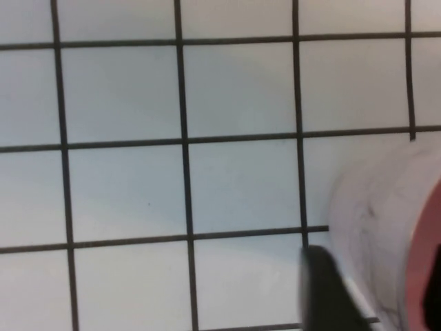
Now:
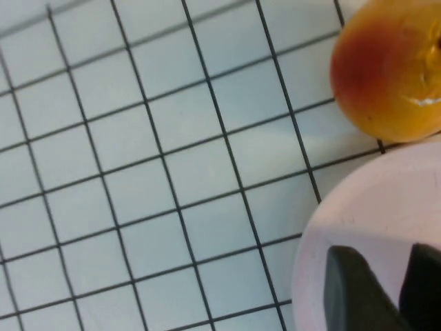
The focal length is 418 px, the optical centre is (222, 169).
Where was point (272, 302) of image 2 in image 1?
out of view
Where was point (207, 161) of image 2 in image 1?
[245, 244]
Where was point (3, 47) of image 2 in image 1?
out of view
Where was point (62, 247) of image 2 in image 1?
out of view
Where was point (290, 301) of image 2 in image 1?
out of view
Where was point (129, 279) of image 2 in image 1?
out of view
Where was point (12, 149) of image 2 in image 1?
out of view
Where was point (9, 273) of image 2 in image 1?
out of view
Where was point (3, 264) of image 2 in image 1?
out of view
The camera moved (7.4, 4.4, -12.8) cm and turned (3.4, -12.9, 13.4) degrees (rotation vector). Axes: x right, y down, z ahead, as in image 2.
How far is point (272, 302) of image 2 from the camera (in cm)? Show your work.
Match in image 1: out of view, so can't triangulate
Depth by eye ~ 30.2 cm
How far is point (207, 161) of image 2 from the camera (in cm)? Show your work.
Match in image 1: (245, 244)
Lens distortion: small
Without the rotation = (245, 244) rotated by (-3.4, 12.9, -13.4) degrees = (363, 254)
Shift in x = 363 - 207 = 156 px
Pixels from centre = 363 - 222 = 141 px
Depth = (focal length * move right - pixels from centre * move ahead) / shift = (418 * 7.4 - 141 * (-12.8)) / 156 = (3093.2 - (-1804.8)) / 156 = 4898 / 156 = 31.4 cm
